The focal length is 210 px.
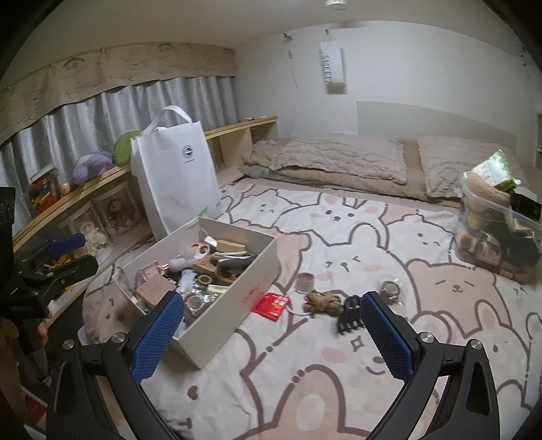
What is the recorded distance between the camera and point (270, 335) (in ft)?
1.225

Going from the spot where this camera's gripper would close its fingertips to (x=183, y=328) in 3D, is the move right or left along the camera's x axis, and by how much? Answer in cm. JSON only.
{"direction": "left", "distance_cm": 15.1}

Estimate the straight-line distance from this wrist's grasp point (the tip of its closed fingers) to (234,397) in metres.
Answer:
0.275

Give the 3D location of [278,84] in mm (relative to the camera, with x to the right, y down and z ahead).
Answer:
(36, -1022, 1172)

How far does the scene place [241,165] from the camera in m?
1.170

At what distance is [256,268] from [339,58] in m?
1.197

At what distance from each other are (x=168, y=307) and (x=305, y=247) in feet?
1.749

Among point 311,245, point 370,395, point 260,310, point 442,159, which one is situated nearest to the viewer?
point 370,395

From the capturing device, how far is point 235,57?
1.153 metres

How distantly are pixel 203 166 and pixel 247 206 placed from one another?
25.6 cm

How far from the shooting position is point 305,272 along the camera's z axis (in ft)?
1.592

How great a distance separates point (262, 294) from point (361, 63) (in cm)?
131.6

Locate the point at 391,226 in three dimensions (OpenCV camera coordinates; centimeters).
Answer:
(38.8, -2.0, 60.6)

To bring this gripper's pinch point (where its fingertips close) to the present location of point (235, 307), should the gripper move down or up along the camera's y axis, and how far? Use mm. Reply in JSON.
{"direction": "down", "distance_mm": 103}

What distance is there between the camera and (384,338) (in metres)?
0.077

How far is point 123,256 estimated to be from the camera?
600 millimetres

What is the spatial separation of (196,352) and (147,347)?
0.921ft

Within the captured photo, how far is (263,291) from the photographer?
1.533 feet

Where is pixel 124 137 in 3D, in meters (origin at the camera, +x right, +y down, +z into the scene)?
(-0.510, -0.330, 0.530)

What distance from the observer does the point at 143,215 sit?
0.756 m

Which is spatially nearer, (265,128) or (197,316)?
(197,316)

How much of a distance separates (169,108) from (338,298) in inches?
28.42

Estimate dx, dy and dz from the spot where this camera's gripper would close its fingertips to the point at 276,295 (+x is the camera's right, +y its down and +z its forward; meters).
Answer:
(0.008, 0.105, 0.326)

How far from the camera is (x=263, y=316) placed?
0.417 meters

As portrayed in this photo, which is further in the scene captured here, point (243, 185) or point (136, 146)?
point (243, 185)

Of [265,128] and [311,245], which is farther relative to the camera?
[265,128]

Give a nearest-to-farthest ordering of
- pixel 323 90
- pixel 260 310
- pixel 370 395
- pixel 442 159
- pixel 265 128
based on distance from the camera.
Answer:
pixel 370 395
pixel 260 310
pixel 442 159
pixel 323 90
pixel 265 128
